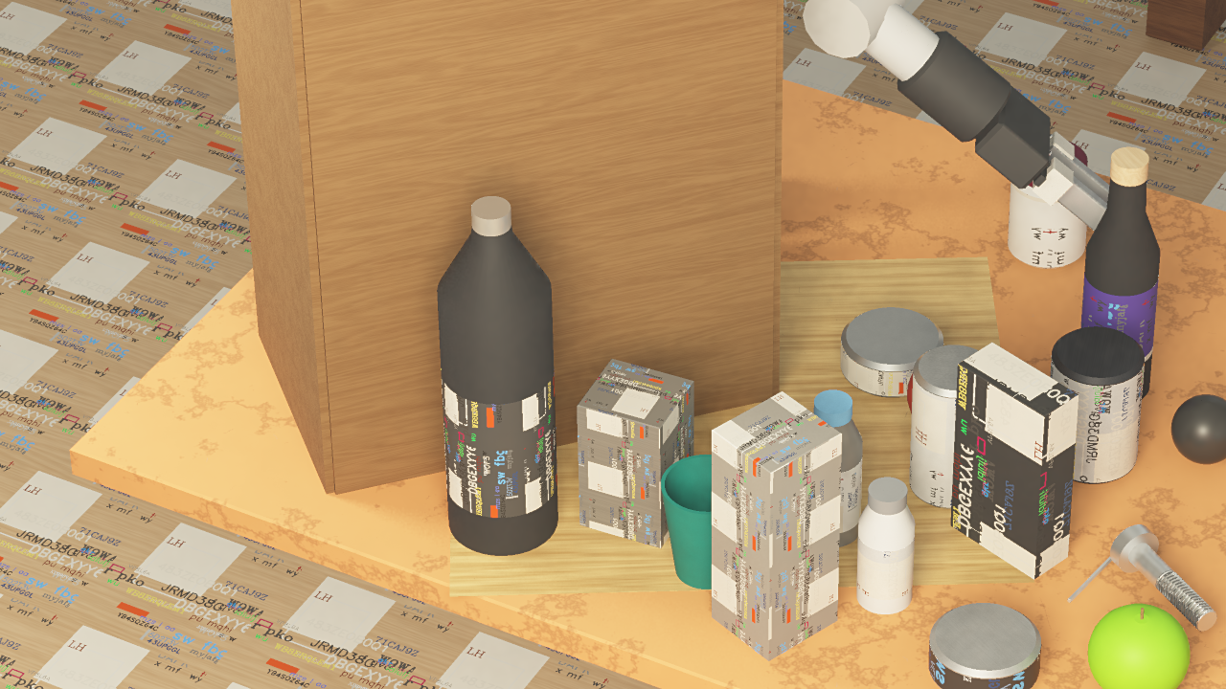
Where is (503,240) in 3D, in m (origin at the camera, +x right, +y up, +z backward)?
(-0.083, 0.079, -3.276)

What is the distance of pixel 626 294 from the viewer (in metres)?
3.463

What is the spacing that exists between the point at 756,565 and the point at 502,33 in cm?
44.6

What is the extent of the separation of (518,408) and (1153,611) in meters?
0.510

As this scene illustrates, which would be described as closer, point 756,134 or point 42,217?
point 756,134

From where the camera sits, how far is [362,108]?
10.734 feet

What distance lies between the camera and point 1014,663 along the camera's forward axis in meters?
3.273

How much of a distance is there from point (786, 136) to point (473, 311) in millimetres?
661

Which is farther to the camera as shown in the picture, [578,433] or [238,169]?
[238,169]

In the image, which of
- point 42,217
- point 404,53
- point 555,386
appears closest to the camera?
point 404,53

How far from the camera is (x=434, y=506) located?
3480 millimetres

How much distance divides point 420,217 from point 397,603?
3.463 feet

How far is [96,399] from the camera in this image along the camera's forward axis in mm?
4604

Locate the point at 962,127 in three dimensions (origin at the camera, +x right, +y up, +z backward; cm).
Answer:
(28.3, 17.6, -351.7)

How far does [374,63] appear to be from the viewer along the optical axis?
3250mm

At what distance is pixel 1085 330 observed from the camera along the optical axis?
346.9cm

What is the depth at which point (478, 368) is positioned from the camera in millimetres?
3315
